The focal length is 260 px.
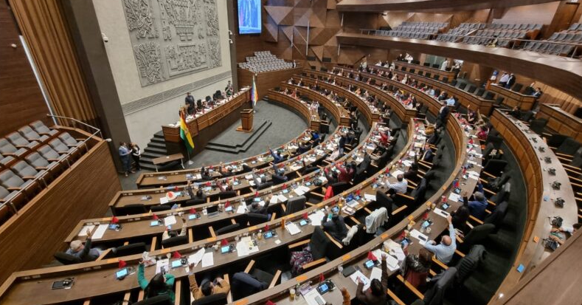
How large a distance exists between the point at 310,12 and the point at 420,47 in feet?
30.4

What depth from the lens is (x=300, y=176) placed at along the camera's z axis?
683cm

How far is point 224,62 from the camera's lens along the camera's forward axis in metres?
14.7

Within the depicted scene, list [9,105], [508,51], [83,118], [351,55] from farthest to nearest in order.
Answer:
[351,55]
[508,51]
[83,118]
[9,105]

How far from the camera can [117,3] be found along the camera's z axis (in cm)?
812

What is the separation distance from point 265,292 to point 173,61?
33.7 feet

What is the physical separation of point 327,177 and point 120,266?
4.35m

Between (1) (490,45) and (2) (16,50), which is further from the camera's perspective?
(1) (490,45)

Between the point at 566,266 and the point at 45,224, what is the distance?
270 inches

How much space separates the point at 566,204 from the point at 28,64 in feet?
38.6

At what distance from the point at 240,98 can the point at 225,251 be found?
10531 millimetres

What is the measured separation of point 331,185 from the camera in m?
5.94

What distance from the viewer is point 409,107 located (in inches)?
436

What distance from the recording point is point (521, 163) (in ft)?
22.1

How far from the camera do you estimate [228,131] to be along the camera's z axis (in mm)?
11978

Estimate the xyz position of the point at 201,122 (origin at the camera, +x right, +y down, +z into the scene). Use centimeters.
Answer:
(-343, -113, 994)

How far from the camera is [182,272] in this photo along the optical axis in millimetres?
3817

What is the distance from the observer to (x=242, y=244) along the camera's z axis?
428 centimetres

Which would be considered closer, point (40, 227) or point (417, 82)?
point (40, 227)

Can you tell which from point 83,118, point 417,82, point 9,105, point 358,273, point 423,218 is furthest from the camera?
point 417,82

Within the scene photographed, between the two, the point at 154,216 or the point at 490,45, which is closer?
the point at 154,216

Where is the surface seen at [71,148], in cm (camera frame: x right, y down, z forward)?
(-516, -11, 622)

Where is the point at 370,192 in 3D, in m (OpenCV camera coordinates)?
(1.81, 0.90, 5.73)
